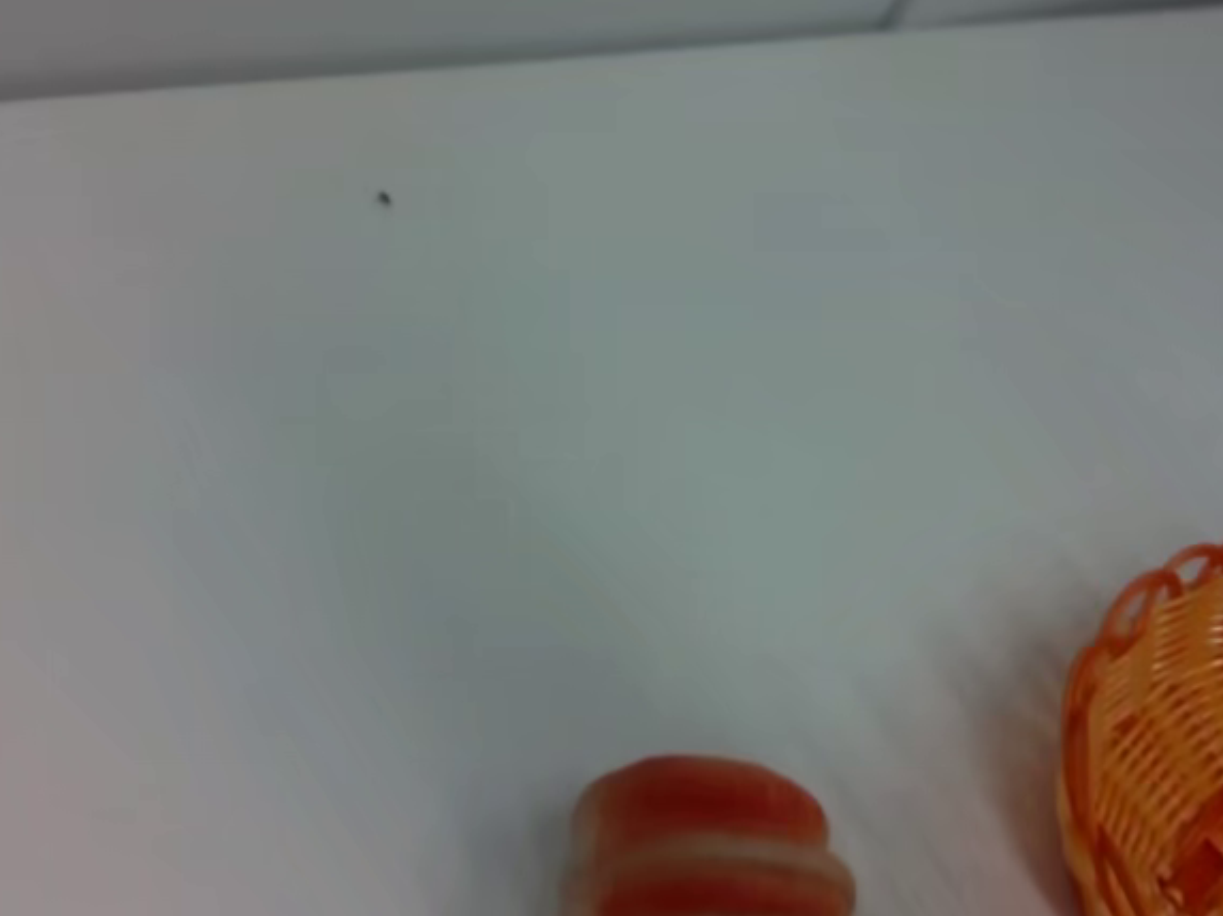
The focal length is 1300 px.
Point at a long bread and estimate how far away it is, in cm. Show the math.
Position in the image: (716, 878)
Opposite edges: (568, 872), (850, 872)
Span in pixels = 850 - 568 = 282 px
Real span ≈ 5.7 cm
Distance from the camera = focal length × real span / span in pixels = 1300 × 5.7 / 282 = 26.3 cm
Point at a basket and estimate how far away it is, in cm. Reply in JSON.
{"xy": [1157, 754], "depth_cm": 33.1}
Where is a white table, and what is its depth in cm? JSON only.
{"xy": [509, 500], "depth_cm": 33.8}
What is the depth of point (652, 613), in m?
0.331
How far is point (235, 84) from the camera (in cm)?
40.4
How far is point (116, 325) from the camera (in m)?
0.330
